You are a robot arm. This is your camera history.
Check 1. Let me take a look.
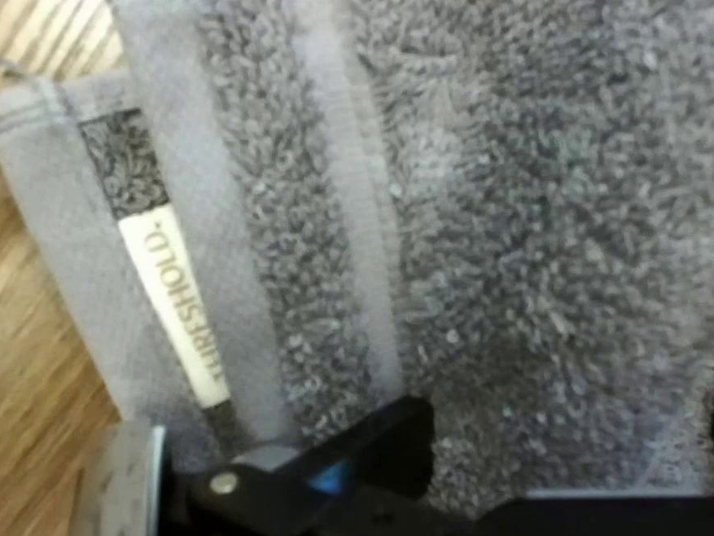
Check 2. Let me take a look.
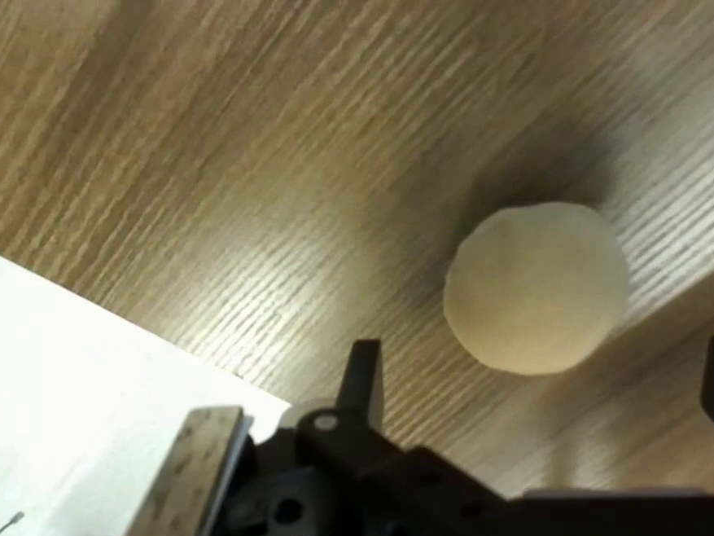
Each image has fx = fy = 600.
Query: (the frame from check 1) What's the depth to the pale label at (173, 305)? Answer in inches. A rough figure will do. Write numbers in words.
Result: Five inches
